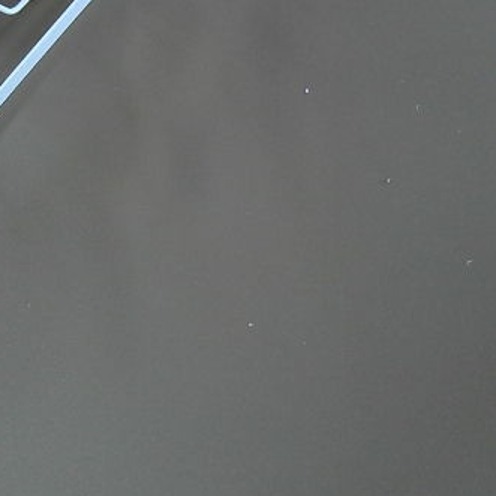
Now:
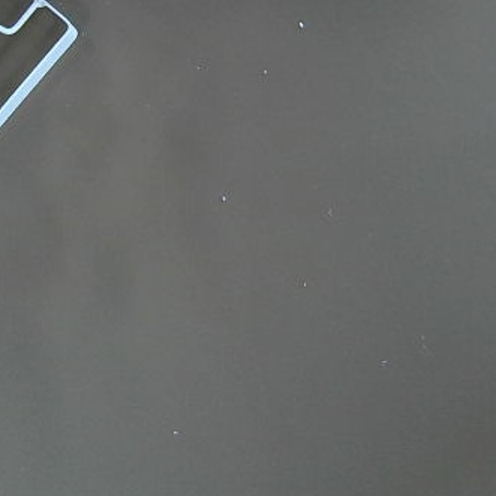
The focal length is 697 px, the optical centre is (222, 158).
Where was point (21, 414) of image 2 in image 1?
[96, 299]
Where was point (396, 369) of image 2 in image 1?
[480, 268]
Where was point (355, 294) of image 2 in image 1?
[441, 191]
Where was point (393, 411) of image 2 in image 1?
[475, 310]
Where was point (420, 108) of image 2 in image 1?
out of view
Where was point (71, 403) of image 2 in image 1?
[145, 290]
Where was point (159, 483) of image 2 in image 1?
[232, 372]
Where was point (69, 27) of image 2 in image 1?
out of view
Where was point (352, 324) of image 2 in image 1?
[436, 221]
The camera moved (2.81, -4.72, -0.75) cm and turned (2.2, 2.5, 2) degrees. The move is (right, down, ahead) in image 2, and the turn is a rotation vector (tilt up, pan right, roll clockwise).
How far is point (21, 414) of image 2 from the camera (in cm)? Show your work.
Same point in image 1: (96, 299)
Lens distortion: small
Without the rotation = (96, 299) rotated by (-2.2, -2.5, -2) degrees = (69, 333)
Shift in y = 333 - 414 = -81 px
Pixels from centre = 333 - 158 = 175 px
Depth = (focal length · move down - pixels from centre · move ahead) / shift = (697 · (-4.72) - 175 · (-0.75)) / (-81) = (-3289.84 - (-131.25)) / (-81) = -3158.59 / (-81) = 39.0 cm
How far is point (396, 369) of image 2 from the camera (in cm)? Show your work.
Same point in image 1: (480, 268)
Lens distortion: small
Without the rotation = (480, 268) rotated by (-2.2, -2.5, -2) degrees = (452, 285)
Shift in y = 285 - 369 = -84 px
Pixels from centre = 285 - 158 = 127 px
Depth = (focal length · move down - pixels from centre · move ahead) / shift = (697 · (-4.72) - 127 · (-0.75)) / (-84) = (-3289.84 - (-95.25)) / (-84) = -3194.59 / (-84) = 38.0 cm
